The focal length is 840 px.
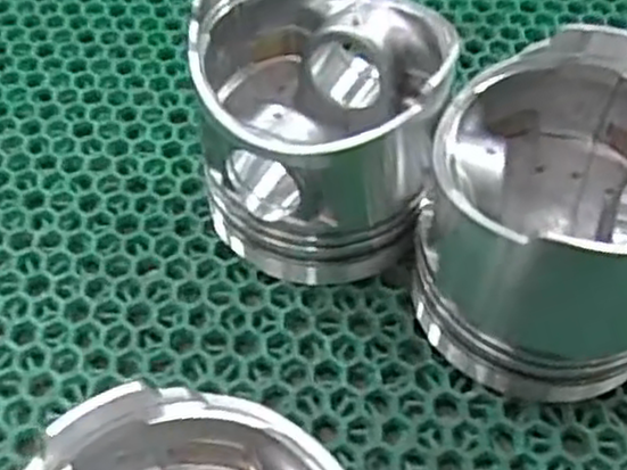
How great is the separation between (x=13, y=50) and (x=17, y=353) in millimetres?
169

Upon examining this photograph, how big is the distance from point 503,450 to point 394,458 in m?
0.037

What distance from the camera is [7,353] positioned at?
30.2cm

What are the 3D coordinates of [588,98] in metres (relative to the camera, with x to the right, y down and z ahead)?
(0.095, -0.047, 0.294)

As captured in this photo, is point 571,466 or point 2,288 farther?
point 2,288

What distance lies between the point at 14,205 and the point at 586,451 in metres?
0.239

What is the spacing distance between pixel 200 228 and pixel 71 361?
2.90 inches

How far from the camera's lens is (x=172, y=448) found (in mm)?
228

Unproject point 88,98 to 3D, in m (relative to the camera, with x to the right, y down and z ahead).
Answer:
(-0.104, -0.063, 0.381)

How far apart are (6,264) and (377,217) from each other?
0.480 ft

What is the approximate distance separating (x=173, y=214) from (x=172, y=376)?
0.242ft

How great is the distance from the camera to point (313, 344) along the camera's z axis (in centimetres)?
30.6

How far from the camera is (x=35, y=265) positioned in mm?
325

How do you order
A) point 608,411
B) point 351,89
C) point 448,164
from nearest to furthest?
point 448,164 → point 608,411 → point 351,89

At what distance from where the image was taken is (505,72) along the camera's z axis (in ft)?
0.918

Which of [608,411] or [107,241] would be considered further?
[107,241]

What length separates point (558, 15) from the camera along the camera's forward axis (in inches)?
16.39

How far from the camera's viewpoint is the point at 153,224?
33.8 cm

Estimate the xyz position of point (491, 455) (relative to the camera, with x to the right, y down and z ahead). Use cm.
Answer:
(5.9, 7.4, 28.3)

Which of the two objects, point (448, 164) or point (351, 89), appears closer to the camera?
point (448, 164)

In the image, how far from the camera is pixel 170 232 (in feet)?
1.100

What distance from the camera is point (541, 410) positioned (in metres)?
0.293

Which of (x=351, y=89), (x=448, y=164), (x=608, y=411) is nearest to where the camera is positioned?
(x=448, y=164)
